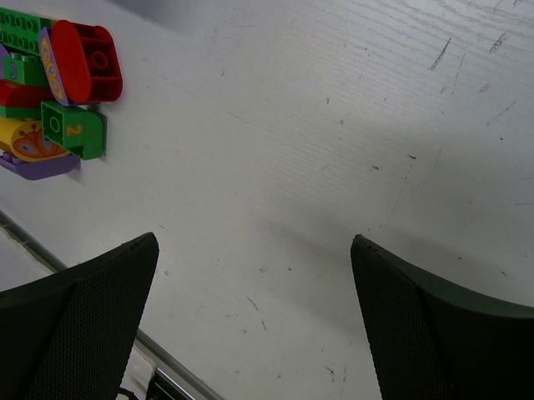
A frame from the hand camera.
If paint floods the photo upward from the bottom, does the small green lego at (77, 128) stay clear of it longer than the red lego at (82, 47)?
no
As the wrist camera sees it, which direction, right or left, takes the gripper away from contact with the red lego at (82, 47)?
right
